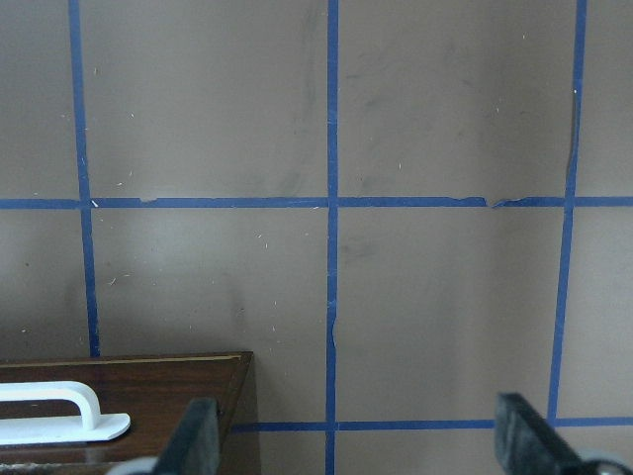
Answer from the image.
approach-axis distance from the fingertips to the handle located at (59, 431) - 17.0 centimetres.
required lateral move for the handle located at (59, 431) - Left.
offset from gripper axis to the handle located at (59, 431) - Left 20.8 centimetres and down 10.5 centimetres.
